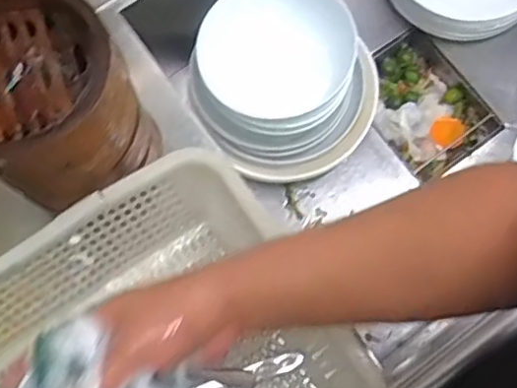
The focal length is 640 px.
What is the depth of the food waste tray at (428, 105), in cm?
96.5
